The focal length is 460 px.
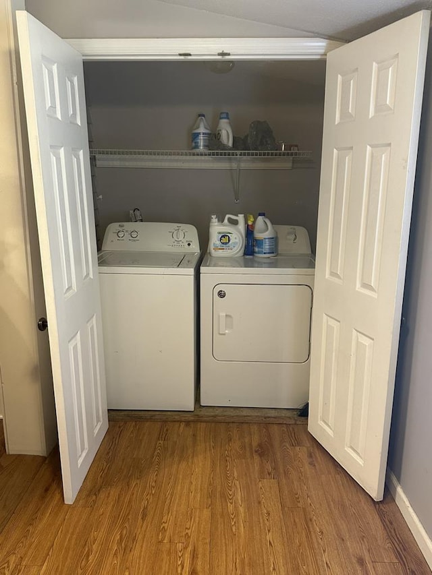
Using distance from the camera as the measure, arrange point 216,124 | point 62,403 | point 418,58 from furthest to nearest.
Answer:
point 216,124 > point 62,403 > point 418,58

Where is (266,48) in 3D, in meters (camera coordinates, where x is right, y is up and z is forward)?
(0.22, 1.06, 2.02)

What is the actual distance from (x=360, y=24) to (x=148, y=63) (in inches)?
62.9

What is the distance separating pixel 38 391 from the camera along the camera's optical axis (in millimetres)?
2125

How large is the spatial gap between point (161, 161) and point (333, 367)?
2015mm

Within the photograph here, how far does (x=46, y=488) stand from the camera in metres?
2.00

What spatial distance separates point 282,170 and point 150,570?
2.67 m

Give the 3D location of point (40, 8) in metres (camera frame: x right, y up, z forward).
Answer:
(-0.77, 1.22, 2.00)

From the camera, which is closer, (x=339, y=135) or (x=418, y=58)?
(x=418, y=58)

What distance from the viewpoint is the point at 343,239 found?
198cm

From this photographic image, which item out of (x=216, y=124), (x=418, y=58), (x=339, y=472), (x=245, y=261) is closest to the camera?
(x=418, y=58)

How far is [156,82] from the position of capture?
3.19m

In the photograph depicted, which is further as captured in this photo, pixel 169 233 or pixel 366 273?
pixel 169 233

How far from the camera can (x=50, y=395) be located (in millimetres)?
2227

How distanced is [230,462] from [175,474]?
0.27 m

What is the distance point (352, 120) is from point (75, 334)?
4.73 ft

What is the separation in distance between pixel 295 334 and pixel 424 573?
1225mm

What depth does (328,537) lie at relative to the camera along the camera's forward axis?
176cm

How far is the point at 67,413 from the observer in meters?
1.83

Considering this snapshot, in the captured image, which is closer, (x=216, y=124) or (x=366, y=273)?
(x=366, y=273)

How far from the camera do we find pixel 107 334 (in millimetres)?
2506

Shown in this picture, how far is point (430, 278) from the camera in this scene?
1668mm

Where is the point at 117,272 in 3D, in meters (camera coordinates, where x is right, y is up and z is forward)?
(-0.53, 0.08, 2.43)
